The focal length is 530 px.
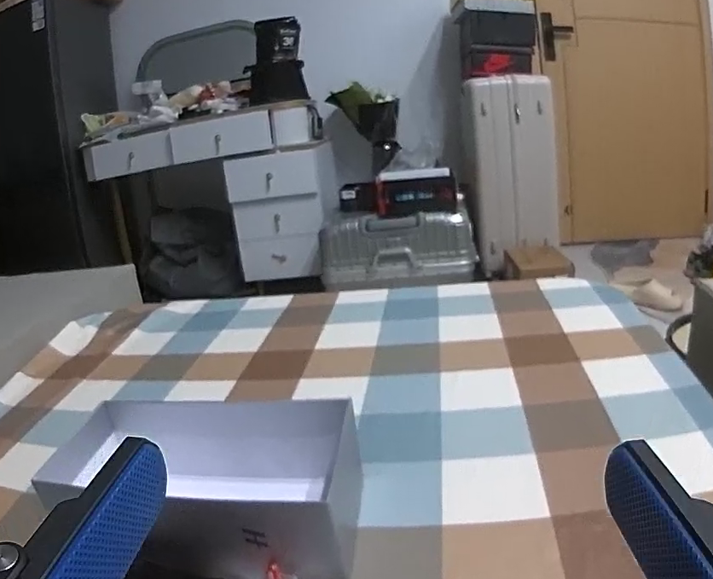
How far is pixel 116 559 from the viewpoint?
0.082m

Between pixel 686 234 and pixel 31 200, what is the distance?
2.943 metres

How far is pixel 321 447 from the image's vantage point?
32.3cm

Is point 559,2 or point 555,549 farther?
point 559,2

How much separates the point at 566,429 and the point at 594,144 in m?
2.052

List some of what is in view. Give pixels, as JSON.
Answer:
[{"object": "box", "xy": [222, 491]}]

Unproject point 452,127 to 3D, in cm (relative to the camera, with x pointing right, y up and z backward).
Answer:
(39.5, 67.8, -210.0)

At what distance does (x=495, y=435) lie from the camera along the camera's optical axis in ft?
1.167

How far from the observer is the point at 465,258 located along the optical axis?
1.560 metres

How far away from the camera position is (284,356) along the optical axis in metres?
0.524

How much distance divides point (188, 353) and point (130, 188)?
1.827 m

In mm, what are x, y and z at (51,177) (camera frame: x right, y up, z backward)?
(-1253, 452, -1859)

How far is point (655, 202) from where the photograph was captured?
2088 mm

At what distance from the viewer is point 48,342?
0.593 metres

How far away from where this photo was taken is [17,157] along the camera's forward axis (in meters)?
1.860

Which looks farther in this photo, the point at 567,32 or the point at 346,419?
the point at 567,32

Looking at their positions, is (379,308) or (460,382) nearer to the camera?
(460,382)

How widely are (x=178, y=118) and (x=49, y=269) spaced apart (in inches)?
35.27
